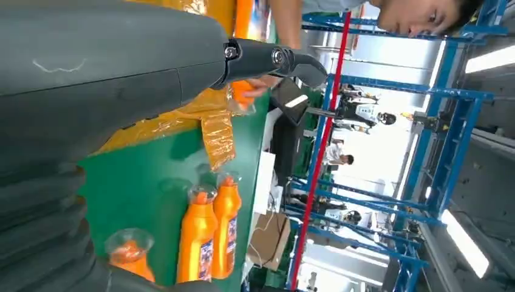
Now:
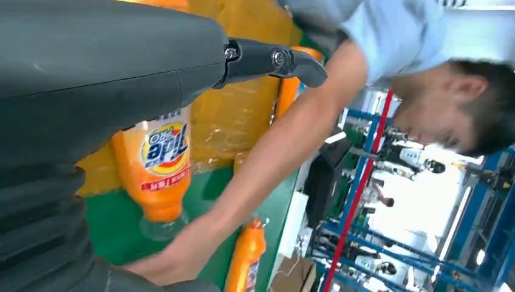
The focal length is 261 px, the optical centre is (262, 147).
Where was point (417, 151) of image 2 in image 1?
[371, 106]
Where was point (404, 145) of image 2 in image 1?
[359, 102]
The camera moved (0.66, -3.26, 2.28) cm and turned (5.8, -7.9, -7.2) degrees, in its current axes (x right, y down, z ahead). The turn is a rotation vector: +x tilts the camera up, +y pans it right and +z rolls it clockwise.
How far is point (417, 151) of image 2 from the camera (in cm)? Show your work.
In image 1: (371, 106)
Lens distortion: small
With the camera's turn undone = (371, 106) rotated by (-5.8, 7.9, 7.2) degrees = (418, 148)
Disparity in y = 148 − 151 = -3 px, too small to triangulate
Estimated depth ≈ 275.0 cm
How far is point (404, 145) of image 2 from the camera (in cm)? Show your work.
In image 1: (359, 102)
Lens distortion: small
With the camera's turn undone = (359, 102) rotated by (-5.8, 7.9, 7.2) degrees = (405, 142)
Disparity in y = 142 − 145 = -3 px, too small to triangulate
Estimated depth ≈ 278.4 cm
